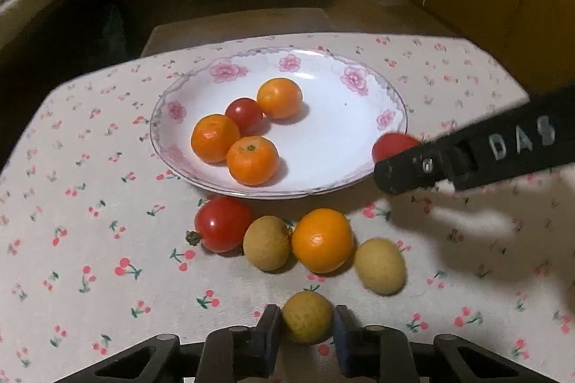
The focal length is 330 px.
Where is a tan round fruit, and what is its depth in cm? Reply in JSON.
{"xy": [307, 315], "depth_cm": 14.3}
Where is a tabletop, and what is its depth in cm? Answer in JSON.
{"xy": [86, 185], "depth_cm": 21.6}
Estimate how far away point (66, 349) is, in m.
0.150
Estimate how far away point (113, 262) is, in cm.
18.4
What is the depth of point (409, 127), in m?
0.268
